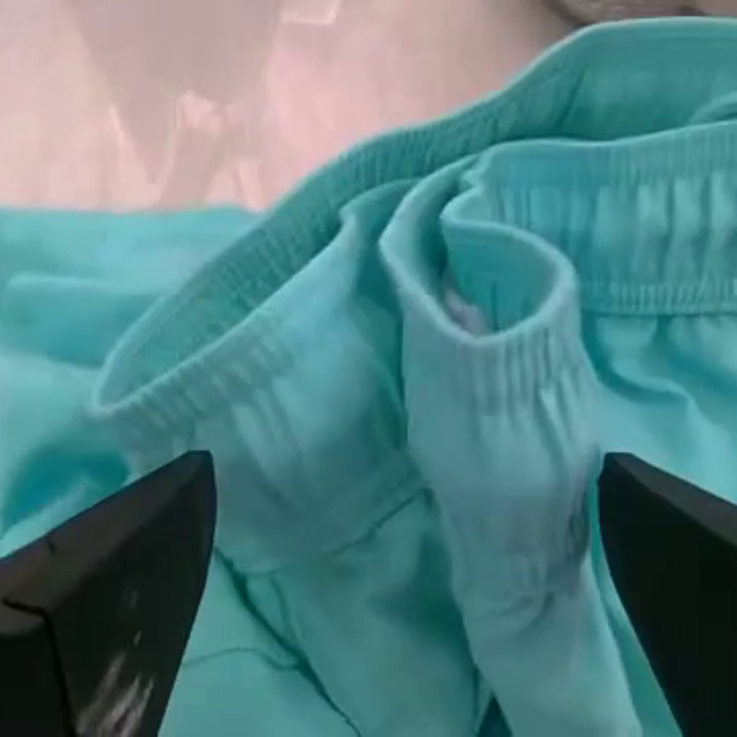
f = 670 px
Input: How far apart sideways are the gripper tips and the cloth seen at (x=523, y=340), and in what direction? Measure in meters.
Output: Right 0.017 m.
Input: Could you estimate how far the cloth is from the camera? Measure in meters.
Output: 0.102 m.
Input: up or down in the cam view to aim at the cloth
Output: Up.
